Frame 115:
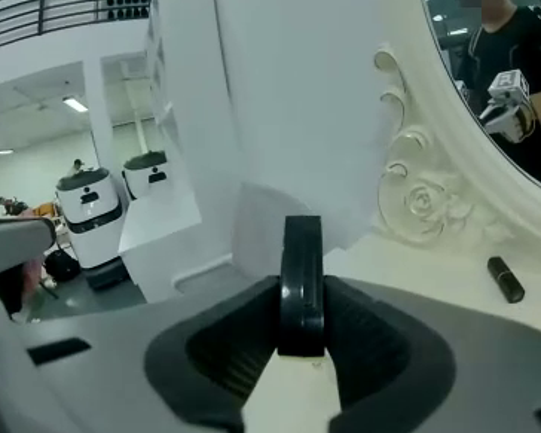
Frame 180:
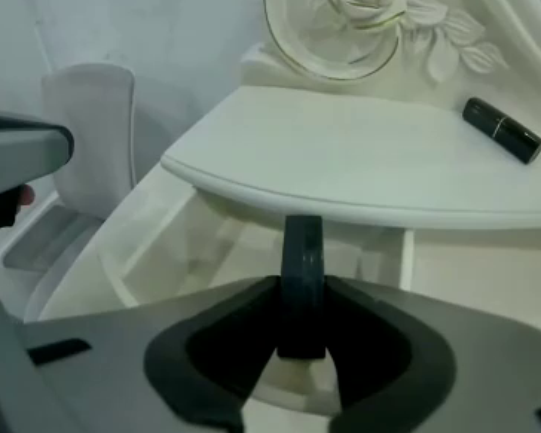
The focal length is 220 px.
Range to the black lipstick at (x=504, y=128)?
10.9 cm
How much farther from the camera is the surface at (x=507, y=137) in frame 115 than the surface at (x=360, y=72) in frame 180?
2.7 cm
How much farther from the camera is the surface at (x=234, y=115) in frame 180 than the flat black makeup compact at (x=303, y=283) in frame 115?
6.8 cm
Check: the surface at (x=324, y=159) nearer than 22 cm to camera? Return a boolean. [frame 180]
true
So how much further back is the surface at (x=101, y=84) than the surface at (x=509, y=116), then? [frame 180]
18.4 cm
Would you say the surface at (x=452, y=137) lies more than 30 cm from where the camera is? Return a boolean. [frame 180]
false
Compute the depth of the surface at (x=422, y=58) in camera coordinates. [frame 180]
12.6 cm
